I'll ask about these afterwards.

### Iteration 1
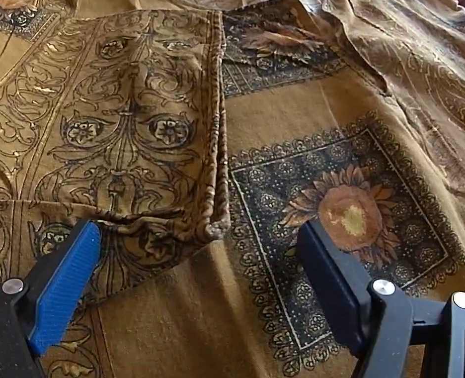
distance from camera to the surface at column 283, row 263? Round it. Approx. 5 inches
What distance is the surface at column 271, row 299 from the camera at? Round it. Approx. 4 inches
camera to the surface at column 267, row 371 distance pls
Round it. Approx. 4 inches
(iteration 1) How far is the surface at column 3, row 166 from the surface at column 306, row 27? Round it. Approx. 8 inches
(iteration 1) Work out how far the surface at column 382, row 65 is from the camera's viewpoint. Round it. Approx. 7 inches

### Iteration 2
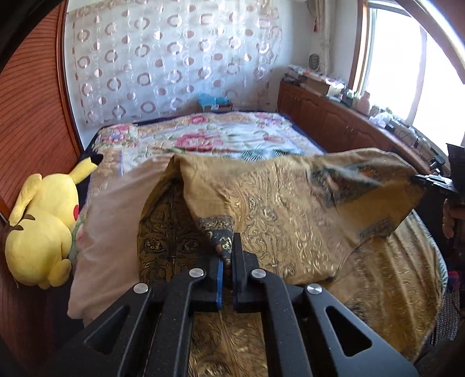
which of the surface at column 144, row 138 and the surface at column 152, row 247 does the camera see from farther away The surface at column 144, row 138
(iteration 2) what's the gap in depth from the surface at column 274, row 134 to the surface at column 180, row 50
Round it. Approx. 7 inches
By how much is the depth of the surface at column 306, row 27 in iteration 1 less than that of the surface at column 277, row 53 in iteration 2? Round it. 51 inches
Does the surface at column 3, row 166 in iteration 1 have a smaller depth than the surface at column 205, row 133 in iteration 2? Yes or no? Yes
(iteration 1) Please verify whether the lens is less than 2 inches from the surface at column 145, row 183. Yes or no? No
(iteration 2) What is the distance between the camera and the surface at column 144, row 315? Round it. Approx. 2 inches
